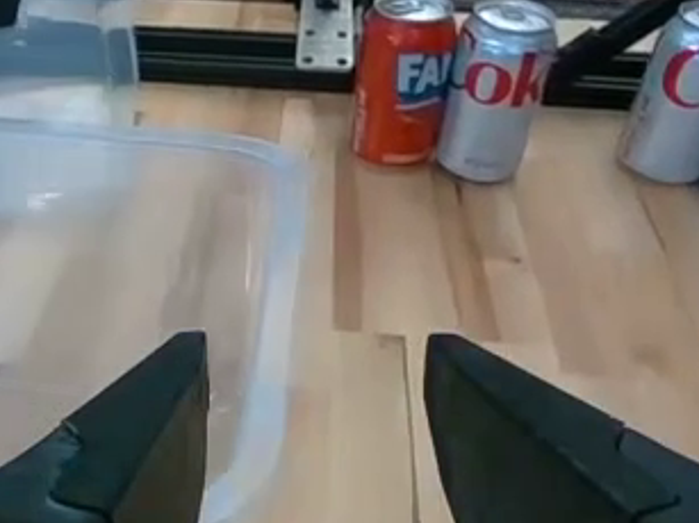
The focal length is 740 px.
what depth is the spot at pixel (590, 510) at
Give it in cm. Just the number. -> 6.7
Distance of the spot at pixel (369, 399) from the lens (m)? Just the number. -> 0.412
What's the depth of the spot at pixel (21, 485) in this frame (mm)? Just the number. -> 60
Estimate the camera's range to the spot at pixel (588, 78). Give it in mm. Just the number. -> 669
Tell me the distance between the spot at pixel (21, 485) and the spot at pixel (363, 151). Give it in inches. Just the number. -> 20.5
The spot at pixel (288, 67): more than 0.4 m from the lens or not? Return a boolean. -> true
